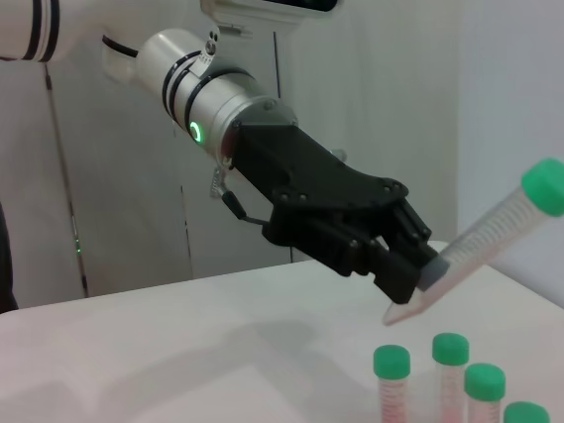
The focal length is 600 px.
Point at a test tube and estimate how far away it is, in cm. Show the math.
Pixel: (485, 382)
Edge pixels: (467, 393), (505, 393)
Apparent span = 505 - 467 = 38 px
Real span ~ 2.0 cm
Distance = focal length * real span / apparent span = 600 * 2.0 / 38 = 31.6 cm
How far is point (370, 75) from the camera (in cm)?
147.5
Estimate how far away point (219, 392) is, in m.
0.563
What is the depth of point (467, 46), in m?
0.824
